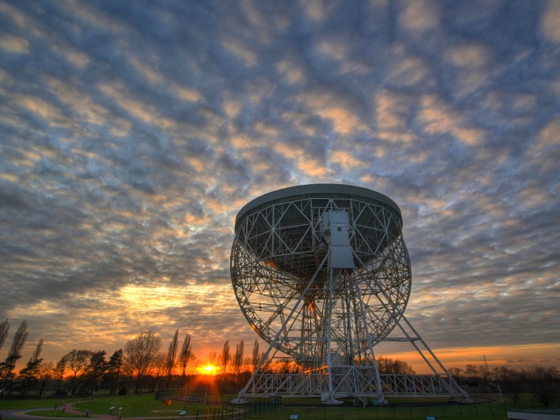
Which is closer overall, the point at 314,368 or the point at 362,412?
the point at 362,412

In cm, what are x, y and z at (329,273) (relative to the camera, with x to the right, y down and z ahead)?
(339, 434, 2388)

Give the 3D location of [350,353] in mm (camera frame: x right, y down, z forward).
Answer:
(4806, 9770, 24005)

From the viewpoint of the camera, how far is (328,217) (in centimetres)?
2524

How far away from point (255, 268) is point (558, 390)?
45076mm

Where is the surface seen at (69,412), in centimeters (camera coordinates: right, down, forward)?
(-1634, 1586, 2832)

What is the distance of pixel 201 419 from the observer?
21.8 metres

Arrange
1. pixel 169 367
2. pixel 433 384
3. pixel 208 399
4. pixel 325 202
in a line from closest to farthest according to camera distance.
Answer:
pixel 433 384, pixel 325 202, pixel 208 399, pixel 169 367

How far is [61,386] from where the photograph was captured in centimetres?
7834

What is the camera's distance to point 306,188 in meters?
26.2

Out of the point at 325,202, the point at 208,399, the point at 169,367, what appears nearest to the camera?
the point at 325,202

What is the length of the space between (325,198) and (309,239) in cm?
342

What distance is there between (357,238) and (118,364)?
5178 cm

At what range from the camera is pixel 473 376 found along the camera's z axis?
258ft

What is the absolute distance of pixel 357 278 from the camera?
965 inches

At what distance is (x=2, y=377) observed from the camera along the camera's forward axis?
51050 mm

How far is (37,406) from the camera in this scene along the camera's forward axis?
3478 centimetres

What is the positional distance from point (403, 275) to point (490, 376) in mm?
71336

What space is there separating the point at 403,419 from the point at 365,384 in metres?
2.90

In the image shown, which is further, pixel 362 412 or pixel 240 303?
pixel 240 303

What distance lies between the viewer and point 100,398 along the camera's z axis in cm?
4595

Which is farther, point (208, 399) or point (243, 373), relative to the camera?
point (243, 373)

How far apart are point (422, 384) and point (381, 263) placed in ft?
27.4
